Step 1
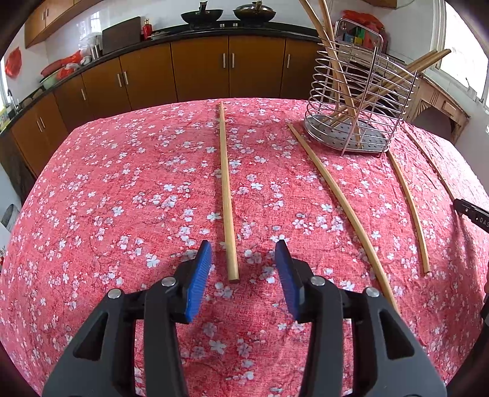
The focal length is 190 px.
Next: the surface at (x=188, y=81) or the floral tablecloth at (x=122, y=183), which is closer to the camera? the floral tablecloth at (x=122, y=183)
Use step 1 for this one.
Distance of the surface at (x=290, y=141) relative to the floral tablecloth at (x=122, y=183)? 19.0 cm
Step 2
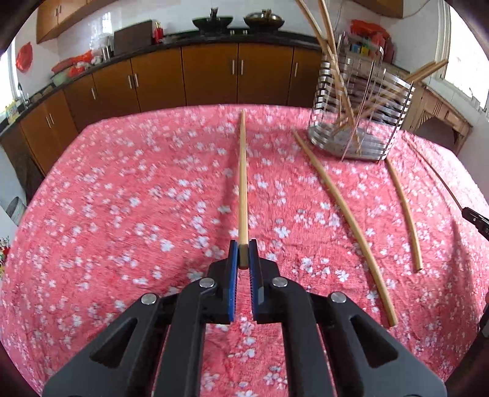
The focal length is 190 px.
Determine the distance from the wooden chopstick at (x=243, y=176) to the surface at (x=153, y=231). 9.0 cm
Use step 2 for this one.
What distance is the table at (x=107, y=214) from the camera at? 14.9 cm
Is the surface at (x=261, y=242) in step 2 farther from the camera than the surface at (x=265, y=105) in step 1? no
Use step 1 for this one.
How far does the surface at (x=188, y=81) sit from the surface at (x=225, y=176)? 120.2 cm
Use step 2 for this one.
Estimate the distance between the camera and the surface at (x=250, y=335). 9.5 cm
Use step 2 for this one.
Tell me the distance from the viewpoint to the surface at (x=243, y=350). 8.8 cm
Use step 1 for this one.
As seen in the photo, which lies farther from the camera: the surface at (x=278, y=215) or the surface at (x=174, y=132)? the surface at (x=174, y=132)
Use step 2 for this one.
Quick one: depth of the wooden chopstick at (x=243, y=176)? 16.6 cm
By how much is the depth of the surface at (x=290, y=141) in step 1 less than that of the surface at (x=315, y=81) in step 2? 88.5 cm
